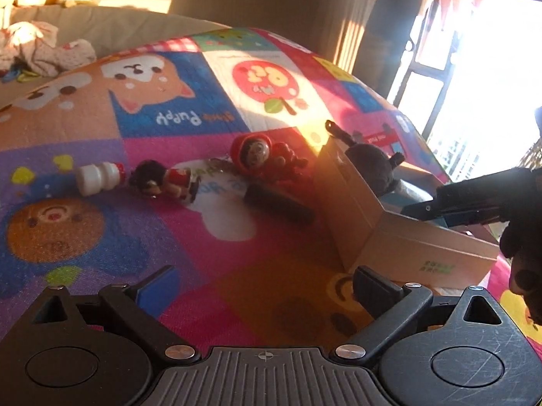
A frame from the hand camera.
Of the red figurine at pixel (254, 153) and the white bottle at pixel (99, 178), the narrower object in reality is the white bottle.
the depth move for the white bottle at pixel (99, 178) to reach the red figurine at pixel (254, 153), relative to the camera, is farther
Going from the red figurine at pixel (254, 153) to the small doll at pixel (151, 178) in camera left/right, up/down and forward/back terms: 88 mm left, 34 mm down and 89 mm back.
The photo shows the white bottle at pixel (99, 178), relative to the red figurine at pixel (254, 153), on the left.
